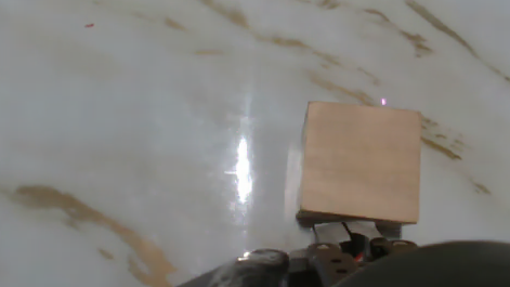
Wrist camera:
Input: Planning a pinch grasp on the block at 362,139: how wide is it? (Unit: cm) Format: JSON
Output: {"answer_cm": 5.1}
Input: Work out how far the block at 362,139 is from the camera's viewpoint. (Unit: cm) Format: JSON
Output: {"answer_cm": 21.3}
